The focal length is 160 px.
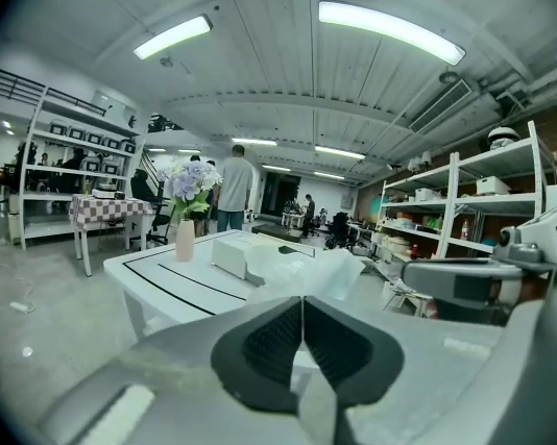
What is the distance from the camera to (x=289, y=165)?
16.367 feet

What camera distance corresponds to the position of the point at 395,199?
2.48 meters

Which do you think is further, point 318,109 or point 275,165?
point 275,165

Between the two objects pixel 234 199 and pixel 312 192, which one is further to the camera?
pixel 312 192

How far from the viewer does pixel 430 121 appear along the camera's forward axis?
127.8 cm

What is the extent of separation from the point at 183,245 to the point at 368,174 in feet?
16.87

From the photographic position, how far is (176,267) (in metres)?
0.40

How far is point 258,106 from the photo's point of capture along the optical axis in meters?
2.64

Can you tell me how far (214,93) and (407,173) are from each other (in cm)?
431.6

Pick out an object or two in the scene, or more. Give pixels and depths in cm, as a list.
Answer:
- ribbed white ceiling (272, 76): 179.2 cm

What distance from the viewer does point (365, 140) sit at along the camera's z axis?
112.19 inches

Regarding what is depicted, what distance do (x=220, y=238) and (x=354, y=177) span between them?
470.4cm

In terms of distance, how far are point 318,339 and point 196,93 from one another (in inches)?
150.35

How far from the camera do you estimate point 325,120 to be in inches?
102.89

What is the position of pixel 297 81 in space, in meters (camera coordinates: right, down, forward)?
(0.227, -2.050, 1.811)

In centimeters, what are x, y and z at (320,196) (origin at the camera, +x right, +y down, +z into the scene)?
(134.4, -83.6, 487.1)

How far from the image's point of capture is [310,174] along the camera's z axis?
4861 mm

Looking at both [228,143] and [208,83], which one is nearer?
[208,83]
